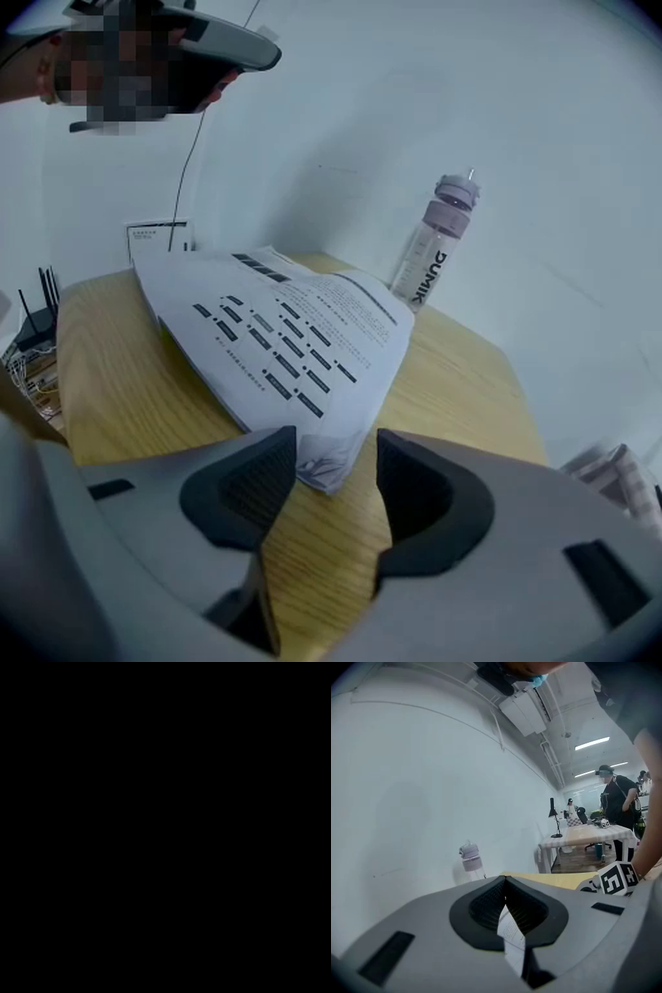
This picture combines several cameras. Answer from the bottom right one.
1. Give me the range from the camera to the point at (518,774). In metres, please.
1.309 metres
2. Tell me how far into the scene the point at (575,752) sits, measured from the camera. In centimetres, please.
259.7 centimetres
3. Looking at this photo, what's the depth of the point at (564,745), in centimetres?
237.3 centimetres
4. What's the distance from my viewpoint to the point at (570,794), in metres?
4.535 metres
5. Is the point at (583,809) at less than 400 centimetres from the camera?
yes
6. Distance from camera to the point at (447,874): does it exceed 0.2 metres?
yes
